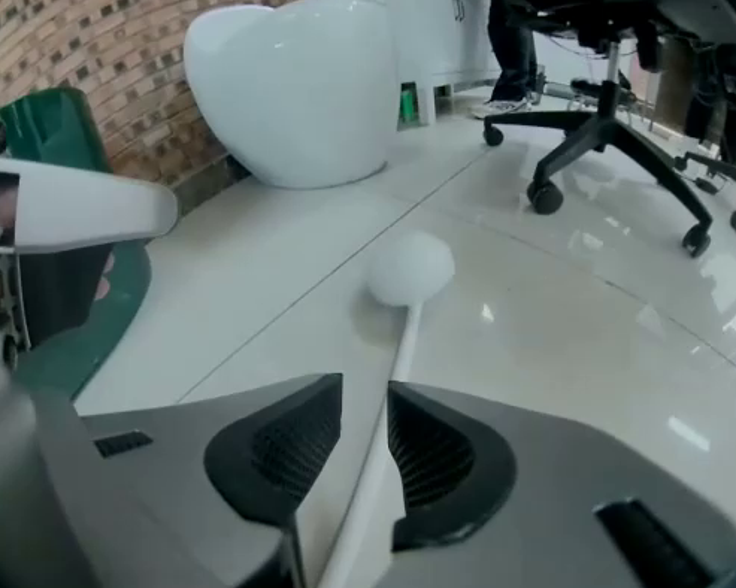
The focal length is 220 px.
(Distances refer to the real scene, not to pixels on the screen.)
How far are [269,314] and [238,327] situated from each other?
0.06m

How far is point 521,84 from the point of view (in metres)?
0.59

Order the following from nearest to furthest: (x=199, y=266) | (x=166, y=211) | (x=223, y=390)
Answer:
(x=223, y=390) → (x=199, y=266) → (x=166, y=211)

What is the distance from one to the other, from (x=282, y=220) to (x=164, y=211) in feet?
1.95

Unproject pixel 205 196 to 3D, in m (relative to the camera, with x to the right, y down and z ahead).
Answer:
(-0.683, -0.392, 0.764)

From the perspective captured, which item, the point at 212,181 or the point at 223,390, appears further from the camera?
the point at 212,181

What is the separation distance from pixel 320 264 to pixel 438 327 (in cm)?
21.9

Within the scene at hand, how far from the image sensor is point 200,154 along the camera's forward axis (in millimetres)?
667

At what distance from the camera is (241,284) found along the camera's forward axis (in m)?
0.39

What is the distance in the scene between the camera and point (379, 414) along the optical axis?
0.738ft

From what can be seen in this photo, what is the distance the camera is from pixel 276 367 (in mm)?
277

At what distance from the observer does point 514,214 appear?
359 millimetres

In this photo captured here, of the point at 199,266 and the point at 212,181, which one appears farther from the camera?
the point at 212,181

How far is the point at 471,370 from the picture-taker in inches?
8.88

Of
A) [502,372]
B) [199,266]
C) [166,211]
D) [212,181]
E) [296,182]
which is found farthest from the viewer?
[212,181]

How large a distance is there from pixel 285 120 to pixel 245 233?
28.6 centimetres

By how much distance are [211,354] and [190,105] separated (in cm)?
91.8

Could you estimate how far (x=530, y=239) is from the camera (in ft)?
1.04

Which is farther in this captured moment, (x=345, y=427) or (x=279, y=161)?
(x=279, y=161)

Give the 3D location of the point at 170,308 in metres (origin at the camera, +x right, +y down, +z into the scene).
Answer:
(-0.419, 0.041, 0.394)

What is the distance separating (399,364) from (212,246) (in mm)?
542

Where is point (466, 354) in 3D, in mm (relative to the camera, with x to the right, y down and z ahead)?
(109, 69, 238)

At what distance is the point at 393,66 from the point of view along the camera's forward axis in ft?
1.13
